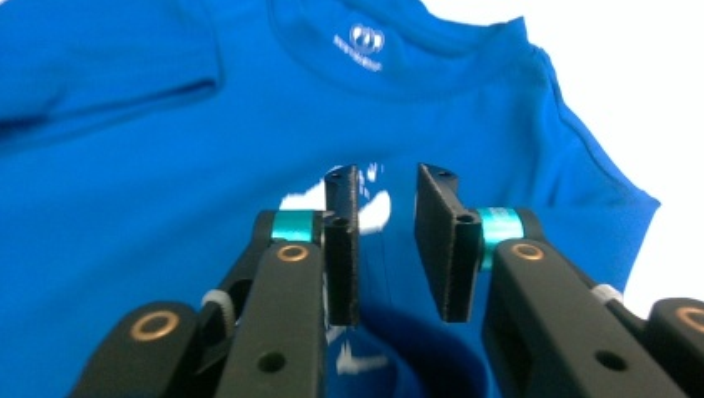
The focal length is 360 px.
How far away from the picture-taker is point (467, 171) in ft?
0.47

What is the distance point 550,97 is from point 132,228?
17.1cm

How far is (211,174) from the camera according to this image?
0.14 m

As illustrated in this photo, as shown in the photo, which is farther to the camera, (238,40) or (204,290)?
(238,40)

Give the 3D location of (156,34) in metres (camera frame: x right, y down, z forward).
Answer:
(-0.093, -0.078, 0.171)

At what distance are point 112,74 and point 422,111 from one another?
138 millimetres

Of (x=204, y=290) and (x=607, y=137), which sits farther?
(x=607, y=137)

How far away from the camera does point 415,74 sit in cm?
16.1

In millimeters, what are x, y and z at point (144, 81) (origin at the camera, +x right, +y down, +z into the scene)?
(-92, -52, 159)

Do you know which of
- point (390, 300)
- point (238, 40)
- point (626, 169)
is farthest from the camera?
point (238, 40)

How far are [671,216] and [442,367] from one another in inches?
4.24

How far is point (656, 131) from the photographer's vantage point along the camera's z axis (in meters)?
0.15

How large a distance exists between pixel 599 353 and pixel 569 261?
0.087ft

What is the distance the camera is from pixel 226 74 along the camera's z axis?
164 millimetres

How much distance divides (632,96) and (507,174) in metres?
0.08

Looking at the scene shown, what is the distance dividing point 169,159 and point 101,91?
0.05 meters

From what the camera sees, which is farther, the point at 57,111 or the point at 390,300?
the point at 57,111

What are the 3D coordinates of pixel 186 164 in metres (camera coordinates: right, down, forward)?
(-0.067, -0.014, 0.146)

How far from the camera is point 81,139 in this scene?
15.1 centimetres

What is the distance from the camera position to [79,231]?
0.14 m

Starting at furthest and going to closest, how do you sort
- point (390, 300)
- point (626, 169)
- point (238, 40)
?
point (238, 40), point (626, 169), point (390, 300)

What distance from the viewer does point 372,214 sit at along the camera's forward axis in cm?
13.7

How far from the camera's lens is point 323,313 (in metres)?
0.06
